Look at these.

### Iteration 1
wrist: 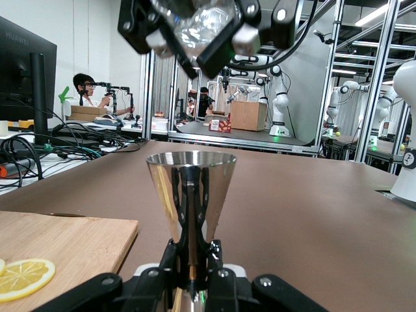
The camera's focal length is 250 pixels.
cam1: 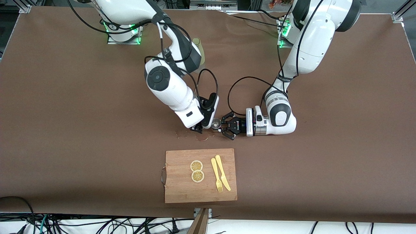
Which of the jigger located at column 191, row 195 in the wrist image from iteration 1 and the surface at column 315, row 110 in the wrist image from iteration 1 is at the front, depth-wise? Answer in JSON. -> {"answer": "jigger located at column 191, row 195 in the wrist image from iteration 1"}

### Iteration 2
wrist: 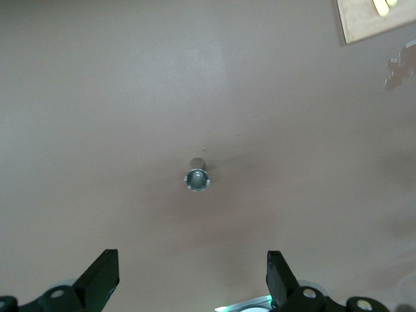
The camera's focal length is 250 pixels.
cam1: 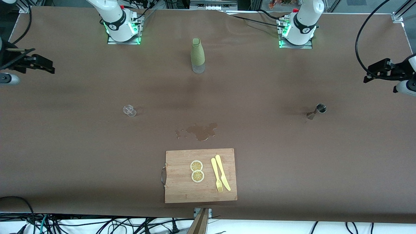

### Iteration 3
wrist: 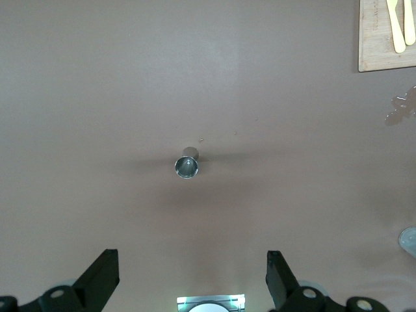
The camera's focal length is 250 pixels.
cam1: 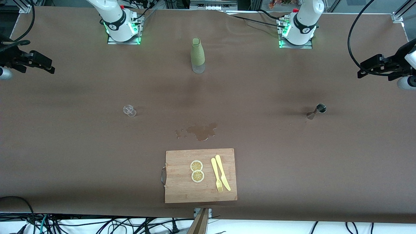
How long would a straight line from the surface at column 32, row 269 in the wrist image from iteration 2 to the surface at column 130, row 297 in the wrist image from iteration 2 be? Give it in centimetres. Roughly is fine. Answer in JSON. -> {"answer_cm": 27}
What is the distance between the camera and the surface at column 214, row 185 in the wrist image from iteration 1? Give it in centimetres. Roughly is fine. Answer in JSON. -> {"answer_cm": 11}
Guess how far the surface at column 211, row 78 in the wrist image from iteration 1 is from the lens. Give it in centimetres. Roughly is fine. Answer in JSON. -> {"answer_cm": 27}
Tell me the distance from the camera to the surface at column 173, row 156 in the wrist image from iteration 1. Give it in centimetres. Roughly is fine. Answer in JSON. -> {"answer_cm": 14}
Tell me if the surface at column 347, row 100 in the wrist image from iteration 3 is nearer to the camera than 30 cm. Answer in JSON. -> {"answer": false}
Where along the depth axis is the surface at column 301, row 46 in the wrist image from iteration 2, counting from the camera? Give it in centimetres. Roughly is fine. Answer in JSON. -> {"answer_cm": 56}
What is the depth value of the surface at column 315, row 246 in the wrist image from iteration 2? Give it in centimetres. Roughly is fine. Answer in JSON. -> {"answer_cm": 69}
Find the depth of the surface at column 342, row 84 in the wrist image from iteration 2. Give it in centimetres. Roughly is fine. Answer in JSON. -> {"answer_cm": 59}
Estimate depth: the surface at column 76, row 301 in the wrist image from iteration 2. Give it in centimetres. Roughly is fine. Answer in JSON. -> {"answer_cm": 10}
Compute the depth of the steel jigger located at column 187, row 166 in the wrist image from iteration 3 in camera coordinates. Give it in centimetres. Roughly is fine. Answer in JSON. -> {"answer_cm": 57}
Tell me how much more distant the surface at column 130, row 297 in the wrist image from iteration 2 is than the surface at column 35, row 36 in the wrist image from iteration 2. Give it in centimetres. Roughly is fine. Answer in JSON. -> {"answer_cm": 16}
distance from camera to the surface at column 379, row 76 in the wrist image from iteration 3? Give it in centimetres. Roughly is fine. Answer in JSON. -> {"answer_cm": 59}
